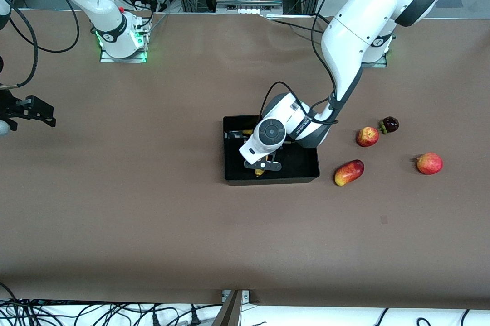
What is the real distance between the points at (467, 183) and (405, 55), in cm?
57.9
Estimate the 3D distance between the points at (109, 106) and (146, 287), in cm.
71.0
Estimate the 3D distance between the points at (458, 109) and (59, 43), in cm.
169.9
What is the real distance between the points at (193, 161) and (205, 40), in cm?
55.2
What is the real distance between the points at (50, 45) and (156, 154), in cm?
70.7
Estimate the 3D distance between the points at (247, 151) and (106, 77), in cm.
73.8
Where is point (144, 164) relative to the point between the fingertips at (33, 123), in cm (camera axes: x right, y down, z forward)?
12.6, 9.7, 41.2
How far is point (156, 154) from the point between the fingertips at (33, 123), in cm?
46.1
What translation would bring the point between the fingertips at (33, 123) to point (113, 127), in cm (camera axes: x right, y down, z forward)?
-1.2, -4.7, 46.0
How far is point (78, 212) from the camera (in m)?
1.051
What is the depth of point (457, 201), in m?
1.064
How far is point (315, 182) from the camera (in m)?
1.086
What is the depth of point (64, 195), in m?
1.072
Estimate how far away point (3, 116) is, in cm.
62.8
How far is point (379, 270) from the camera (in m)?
0.990
